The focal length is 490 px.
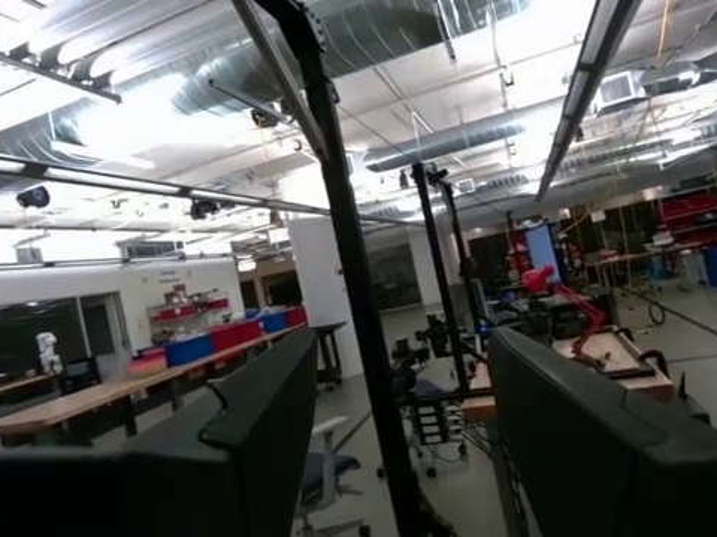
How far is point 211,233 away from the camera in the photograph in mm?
5972

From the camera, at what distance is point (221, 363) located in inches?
181.14

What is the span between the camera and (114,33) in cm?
211.2

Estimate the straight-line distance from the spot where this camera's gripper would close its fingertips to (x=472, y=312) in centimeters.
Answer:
313.3

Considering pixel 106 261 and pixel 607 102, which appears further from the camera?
pixel 106 261

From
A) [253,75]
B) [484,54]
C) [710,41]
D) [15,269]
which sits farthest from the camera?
[15,269]

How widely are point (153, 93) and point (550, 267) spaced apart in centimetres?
237.9

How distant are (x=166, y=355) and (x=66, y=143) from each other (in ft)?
5.885

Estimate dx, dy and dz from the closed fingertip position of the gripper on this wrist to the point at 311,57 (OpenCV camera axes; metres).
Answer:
(-0.087, -0.358, 0.668)

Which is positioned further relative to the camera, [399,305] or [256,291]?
[256,291]

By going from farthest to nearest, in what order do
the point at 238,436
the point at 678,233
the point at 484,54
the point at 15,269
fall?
the point at 678,233, the point at 15,269, the point at 484,54, the point at 238,436

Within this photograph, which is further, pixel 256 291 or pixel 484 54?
pixel 256 291

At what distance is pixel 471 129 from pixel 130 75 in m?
3.597

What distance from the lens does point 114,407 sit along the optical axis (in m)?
3.794

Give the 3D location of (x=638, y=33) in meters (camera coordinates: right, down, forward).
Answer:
(2.442, -2.051, 4.159)

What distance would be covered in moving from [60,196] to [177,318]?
5.881ft

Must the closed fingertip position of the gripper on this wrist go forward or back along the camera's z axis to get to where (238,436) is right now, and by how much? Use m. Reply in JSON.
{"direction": "back", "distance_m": 0.048}

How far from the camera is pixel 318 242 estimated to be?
234.23 inches

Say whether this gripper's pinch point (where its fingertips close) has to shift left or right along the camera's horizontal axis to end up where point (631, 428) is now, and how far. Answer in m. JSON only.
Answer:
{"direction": "right", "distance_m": 0.023}

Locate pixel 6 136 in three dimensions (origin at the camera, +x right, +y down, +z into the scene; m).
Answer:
(-2.235, -0.840, 3.080)

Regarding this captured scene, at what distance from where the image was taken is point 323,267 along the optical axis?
593.3cm

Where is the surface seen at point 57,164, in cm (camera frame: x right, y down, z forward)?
(-195.2, -67.4, 314.6)

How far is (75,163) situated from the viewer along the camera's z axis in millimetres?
3527

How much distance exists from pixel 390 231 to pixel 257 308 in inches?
75.30

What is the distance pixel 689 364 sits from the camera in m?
4.090

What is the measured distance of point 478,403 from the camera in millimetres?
1984
